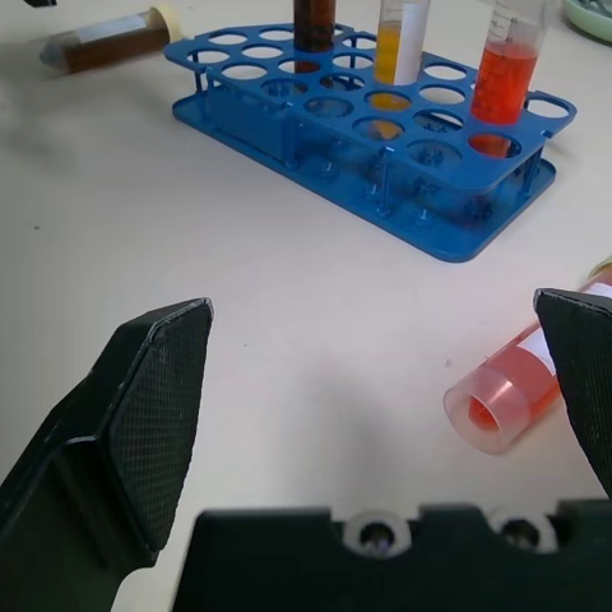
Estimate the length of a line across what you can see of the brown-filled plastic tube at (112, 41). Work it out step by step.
Physical span ≈ 10.7 cm
Opposite edges: (42, 61), (176, 24)
Apparent span = √((176 − 42)² + (61 − 24)²) = 139 px
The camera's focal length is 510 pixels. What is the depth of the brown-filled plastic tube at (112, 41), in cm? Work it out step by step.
Distance from the camera = focal length × physical span / apparent span = 510 × 10.7 / 139 = 39.3 cm
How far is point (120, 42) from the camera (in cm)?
39.3
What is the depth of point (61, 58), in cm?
37.3
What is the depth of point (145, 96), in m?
0.363
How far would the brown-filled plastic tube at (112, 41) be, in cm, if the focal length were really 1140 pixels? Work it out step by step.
Distance from the camera = focal length × physical span / apparent span = 1140 × 10.7 / 139 = 87.8 cm
